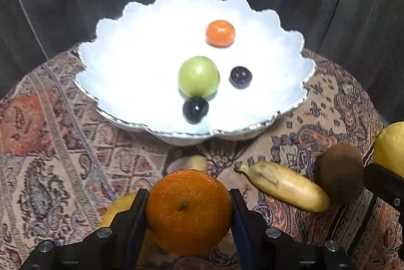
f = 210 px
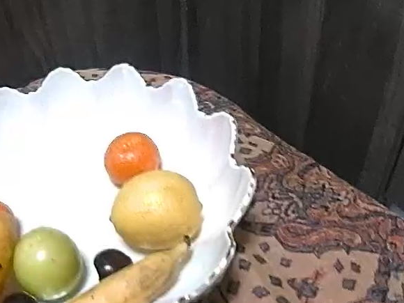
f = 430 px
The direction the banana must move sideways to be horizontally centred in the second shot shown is right.
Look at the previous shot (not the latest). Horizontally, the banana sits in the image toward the right.
